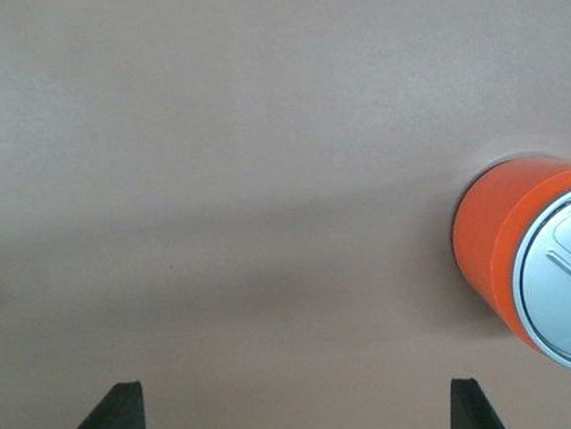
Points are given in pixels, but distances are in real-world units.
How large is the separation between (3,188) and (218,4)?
35.2 centimetres

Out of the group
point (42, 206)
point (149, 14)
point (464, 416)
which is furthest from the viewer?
point (42, 206)

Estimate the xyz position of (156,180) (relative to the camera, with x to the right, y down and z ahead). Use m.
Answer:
(-0.156, -0.042, 0.651)

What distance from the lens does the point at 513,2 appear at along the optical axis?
1.859ft

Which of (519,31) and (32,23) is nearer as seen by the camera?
(519,31)

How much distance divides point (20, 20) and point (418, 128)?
1.615ft

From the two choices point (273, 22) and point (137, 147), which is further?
point (137, 147)

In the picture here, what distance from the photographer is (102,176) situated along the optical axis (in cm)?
65.9

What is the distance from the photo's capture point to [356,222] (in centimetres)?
62.9

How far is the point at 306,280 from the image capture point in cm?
64.8

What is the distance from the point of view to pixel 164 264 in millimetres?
667

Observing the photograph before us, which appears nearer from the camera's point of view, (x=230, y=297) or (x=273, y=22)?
(x=273, y=22)

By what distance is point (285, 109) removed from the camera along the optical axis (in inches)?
24.35

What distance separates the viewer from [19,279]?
2.278ft

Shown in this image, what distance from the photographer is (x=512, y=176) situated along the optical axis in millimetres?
505

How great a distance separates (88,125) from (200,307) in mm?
262

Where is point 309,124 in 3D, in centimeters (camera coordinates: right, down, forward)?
(3.0, -10.7, 61.8)

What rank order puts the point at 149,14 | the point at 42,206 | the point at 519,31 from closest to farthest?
the point at 519,31, the point at 149,14, the point at 42,206

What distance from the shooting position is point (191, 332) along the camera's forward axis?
67.7 cm

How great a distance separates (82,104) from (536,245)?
534mm

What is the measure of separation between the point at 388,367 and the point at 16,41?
60.6 centimetres

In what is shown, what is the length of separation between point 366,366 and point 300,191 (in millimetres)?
236

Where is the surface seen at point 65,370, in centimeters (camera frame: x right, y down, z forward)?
(-28.4, 20.2, 70.6)
